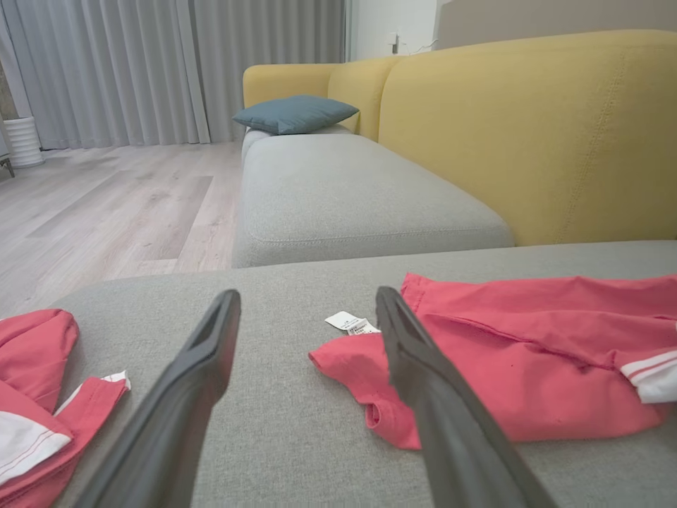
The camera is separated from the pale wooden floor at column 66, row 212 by 165.2 cm.
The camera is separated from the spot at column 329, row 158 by 107.7 cm.
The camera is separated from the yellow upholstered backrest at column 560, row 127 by 66.1 cm.
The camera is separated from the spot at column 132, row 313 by 35.4 cm.
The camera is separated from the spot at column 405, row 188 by 80.7 cm.
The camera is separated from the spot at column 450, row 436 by 6.3 cm.
